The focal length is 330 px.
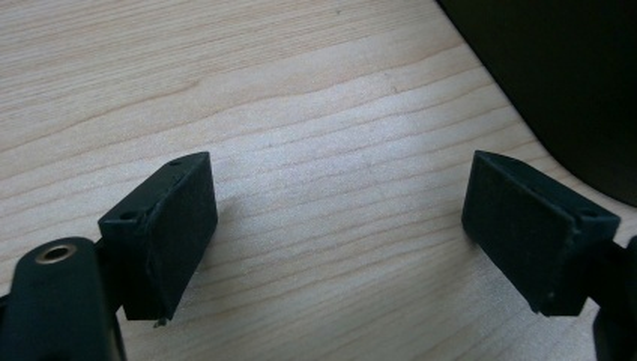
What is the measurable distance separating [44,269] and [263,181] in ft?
0.20

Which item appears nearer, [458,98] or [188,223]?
[188,223]

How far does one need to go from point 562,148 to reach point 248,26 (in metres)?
0.13

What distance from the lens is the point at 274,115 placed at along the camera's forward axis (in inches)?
4.64

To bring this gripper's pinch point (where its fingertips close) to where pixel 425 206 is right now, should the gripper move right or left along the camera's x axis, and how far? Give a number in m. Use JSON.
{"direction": "right", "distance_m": 0.024}

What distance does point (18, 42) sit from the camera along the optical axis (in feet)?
0.43

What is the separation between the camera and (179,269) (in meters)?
0.07

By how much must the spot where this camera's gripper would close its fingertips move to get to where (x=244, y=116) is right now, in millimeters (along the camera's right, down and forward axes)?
(-37, -25, 6)

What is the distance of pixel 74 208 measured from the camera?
103 mm

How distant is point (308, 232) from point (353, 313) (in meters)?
0.03

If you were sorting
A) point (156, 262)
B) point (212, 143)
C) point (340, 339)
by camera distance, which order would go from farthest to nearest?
point (212, 143) > point (340, 339) > point (156, 262)

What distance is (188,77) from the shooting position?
12.5 centimetres

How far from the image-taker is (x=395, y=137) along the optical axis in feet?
0.38

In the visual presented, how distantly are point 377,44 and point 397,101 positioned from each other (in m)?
0.03

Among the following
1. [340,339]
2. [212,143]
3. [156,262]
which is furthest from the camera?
[212,143]

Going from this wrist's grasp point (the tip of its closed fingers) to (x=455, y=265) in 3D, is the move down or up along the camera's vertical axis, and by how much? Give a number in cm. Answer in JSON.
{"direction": "down", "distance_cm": 2.3}

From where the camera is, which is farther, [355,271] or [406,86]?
[406,86]

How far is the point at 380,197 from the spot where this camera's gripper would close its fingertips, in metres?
0.01

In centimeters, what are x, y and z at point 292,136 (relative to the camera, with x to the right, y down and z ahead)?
(-0.9, -1.6, 11.4)

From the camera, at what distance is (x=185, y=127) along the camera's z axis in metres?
0.12

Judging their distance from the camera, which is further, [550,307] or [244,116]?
[244,116]

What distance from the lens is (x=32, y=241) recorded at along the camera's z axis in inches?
3.86

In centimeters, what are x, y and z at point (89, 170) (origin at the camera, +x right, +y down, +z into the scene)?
(-7.6, -0.3, 10.8)

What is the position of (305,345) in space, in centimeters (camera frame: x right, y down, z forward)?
(-0.4, 4.4, 8.7)

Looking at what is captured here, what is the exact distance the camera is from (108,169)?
0.11 meters

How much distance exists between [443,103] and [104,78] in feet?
0.42

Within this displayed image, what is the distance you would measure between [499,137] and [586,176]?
0.03m
